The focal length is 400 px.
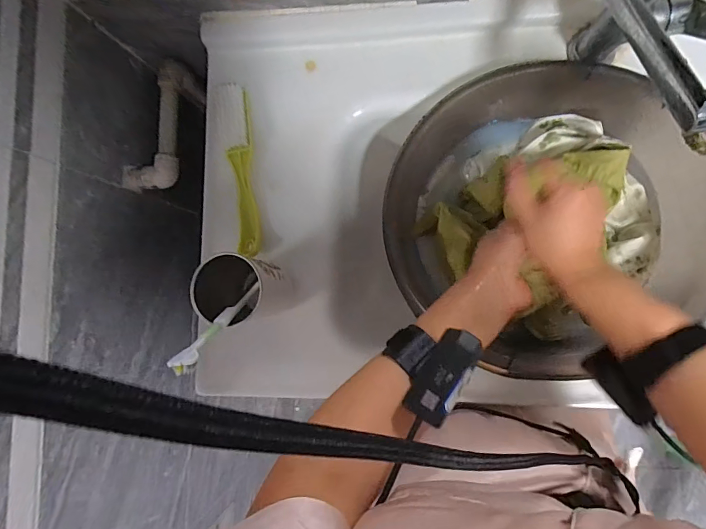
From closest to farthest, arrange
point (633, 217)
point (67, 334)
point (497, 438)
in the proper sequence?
point (497, 438), point (633, 217), point (67, 334)

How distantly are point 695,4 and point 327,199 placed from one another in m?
0.46

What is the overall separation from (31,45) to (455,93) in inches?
20.25

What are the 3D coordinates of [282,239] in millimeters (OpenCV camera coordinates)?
(-91, -33, 544)

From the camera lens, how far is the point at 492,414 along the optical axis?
459mm

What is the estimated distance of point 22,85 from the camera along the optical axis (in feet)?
1.65

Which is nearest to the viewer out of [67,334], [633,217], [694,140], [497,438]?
[694,140]

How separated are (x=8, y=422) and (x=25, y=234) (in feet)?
0.72

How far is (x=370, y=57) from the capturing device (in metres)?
0.55

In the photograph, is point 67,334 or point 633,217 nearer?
point 633,217

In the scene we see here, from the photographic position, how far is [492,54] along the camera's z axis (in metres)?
0.51

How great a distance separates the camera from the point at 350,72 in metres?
0.56

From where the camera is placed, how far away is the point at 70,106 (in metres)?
0.57

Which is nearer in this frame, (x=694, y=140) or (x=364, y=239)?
(x=694, y=140)

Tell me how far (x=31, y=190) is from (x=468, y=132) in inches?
21.88

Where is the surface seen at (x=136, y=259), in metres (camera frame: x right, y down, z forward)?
(-0.350, -0.008, 0.690)

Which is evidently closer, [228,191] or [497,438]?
[497,438]

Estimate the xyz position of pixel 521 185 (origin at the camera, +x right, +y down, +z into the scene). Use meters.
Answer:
(0.154, -0.072, 0.354)

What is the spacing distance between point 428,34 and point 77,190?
51.7 cm

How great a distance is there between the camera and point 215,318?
42.4 cm

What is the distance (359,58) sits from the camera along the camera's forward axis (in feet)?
1.81

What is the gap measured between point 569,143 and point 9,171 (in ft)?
2.17

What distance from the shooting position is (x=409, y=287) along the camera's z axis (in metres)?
0.47
